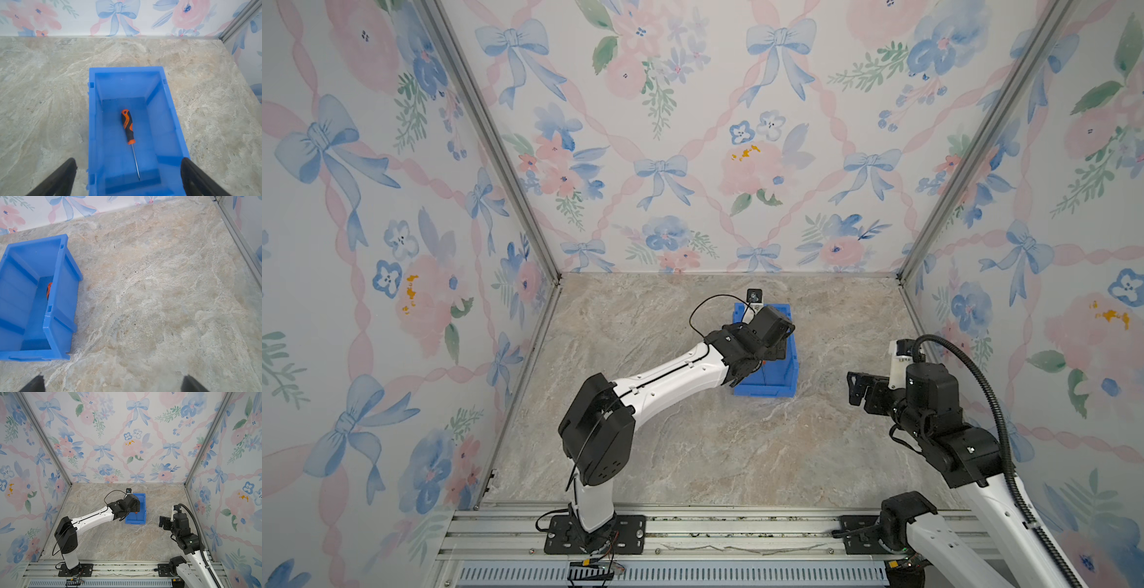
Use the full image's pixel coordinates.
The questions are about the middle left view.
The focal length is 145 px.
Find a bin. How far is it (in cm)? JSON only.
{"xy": [12, 306], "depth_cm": 33.1}
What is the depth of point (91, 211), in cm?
54.2
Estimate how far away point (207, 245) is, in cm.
37.4
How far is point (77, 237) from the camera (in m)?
0.485
